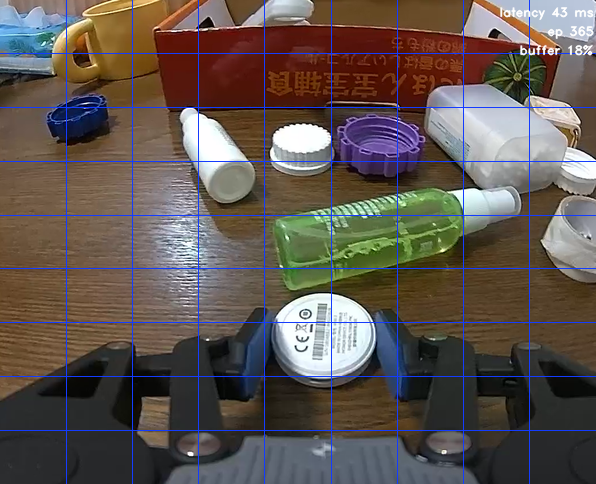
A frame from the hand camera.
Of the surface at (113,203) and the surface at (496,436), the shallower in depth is the surface at (496,436).
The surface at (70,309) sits 18.3 cm from the camera.
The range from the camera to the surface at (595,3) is 77.5 cm.
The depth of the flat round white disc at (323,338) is 14.8 cm.
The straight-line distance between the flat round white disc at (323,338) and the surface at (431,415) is 8.0 cm.
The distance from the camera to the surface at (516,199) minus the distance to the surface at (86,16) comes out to -15.4 cm.
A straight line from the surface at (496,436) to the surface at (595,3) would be 116.2 cm long.
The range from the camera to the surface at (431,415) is 7.0 cm.
